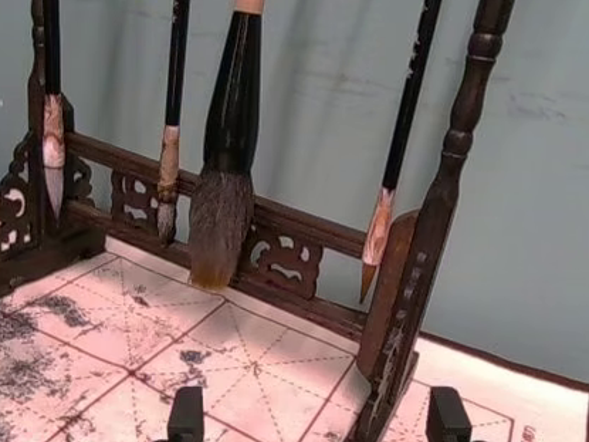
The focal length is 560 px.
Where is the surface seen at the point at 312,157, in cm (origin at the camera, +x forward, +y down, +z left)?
(39.6, -4.5, -1.3)

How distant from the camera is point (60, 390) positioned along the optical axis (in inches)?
11.54

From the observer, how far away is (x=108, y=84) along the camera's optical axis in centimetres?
44.6

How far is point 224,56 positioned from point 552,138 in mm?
203

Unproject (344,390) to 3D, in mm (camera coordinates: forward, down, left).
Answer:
(328, 100, -29)

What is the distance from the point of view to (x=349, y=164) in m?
0.387

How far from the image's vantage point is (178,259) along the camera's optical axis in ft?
1.083

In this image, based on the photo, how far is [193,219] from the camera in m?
0.281

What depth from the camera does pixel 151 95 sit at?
0.435 meters

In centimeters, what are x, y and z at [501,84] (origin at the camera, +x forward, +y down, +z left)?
(33.4, -8.1, -12.4)

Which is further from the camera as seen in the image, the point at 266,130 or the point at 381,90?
the point at 266,130

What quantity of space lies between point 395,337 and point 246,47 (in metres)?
0.148

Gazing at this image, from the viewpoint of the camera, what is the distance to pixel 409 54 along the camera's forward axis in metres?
0.350

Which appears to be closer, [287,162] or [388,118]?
[388,118]

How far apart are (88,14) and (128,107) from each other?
0.076 metres

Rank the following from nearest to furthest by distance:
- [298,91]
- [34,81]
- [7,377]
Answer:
[7,377] < [34,81] < [298,91]

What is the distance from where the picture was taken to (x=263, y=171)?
1.358 feet

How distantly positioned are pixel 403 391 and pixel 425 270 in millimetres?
91

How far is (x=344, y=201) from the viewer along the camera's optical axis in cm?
39.6

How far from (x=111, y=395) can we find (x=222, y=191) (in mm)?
127

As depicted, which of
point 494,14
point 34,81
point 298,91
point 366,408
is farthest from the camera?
point 298,91

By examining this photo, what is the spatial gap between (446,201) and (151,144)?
0.277m

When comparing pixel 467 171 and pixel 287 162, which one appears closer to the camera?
pixel 467 171
